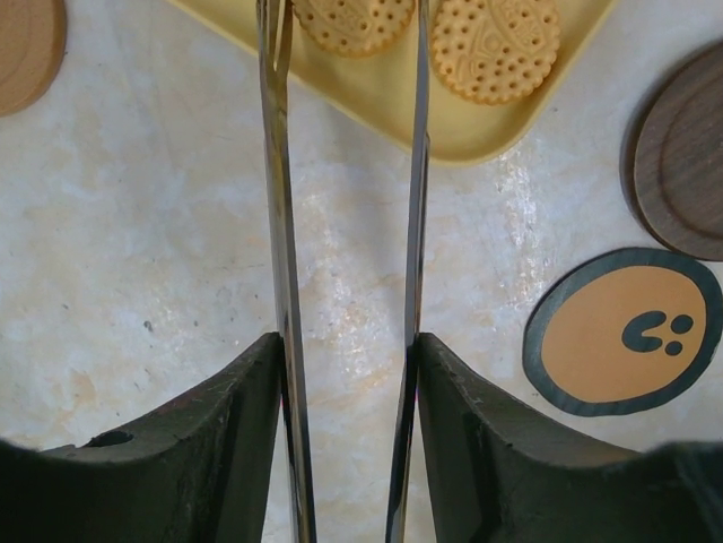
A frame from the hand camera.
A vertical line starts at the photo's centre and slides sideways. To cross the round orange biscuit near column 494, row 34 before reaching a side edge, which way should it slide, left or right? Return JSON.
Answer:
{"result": "right"}
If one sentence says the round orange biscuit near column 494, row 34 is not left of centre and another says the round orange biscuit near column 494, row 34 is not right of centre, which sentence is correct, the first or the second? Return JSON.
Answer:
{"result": "the first"}
